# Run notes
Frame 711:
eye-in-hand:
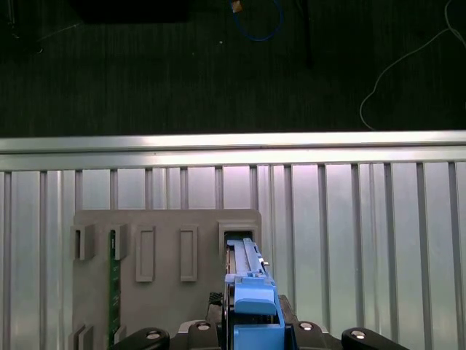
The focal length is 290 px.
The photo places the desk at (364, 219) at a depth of 33.4 centimetres.
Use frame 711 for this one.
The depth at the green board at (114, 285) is 29.9 centimetres.
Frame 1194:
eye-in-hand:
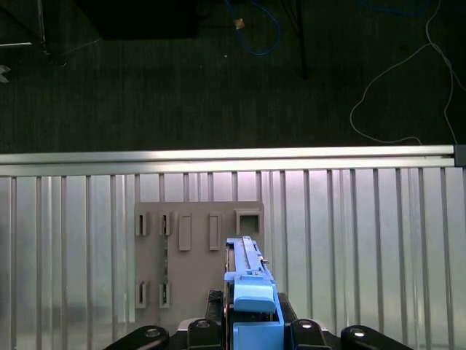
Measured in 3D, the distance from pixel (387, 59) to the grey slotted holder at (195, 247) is 134.8 centimetres.
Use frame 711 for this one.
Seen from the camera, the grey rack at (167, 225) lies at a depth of 31.3 centimetres.
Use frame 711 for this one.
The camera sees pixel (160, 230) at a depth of 31.2 centimetres.
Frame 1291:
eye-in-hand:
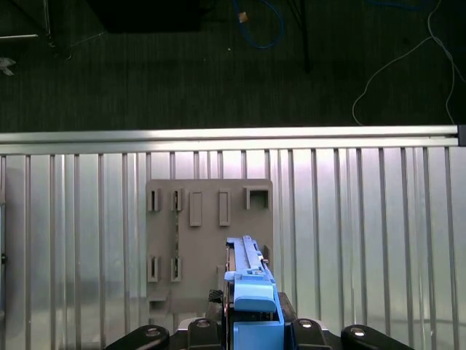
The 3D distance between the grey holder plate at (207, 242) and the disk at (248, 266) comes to 32.6 centimetres.
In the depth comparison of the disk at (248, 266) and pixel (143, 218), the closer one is the disk at (248, 266).
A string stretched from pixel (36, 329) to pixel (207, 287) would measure 28.7 centimetres.
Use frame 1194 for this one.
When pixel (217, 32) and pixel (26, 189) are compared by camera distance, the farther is pixel (217, 32).
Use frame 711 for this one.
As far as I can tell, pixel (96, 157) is 32.3 centimetres from the camera.
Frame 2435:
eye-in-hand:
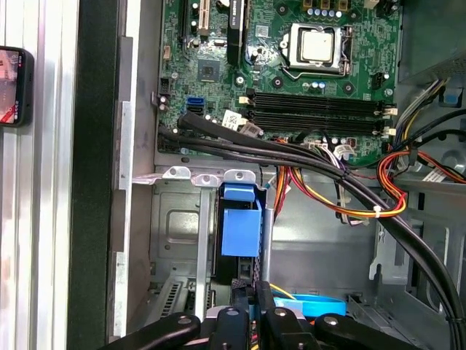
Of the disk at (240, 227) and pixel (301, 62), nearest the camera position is the disk at (240, 227).
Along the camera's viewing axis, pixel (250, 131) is 23.7 centimetres out.
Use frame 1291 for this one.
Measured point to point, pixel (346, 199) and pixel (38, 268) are 52.4 centimetres apart.
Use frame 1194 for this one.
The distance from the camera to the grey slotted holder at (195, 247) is 45.5 centimetres.
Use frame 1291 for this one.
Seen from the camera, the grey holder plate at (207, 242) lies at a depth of 46.7 centimetres.
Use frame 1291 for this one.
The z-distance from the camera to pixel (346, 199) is 49.2 centimetres.
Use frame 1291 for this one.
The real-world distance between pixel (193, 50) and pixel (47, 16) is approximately 62.8 centimetres.
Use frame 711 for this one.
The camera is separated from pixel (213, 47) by 115.0 centimetres.
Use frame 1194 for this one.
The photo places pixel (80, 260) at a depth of 45.9 centimetres.
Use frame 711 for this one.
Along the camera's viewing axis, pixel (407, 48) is 118.6 centimetres out.
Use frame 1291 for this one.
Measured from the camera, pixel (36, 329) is 46.3 centimetres away.
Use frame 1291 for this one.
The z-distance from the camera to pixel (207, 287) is 46.8 centimetres.
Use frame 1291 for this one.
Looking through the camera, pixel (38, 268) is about 46.5 centimetres away.
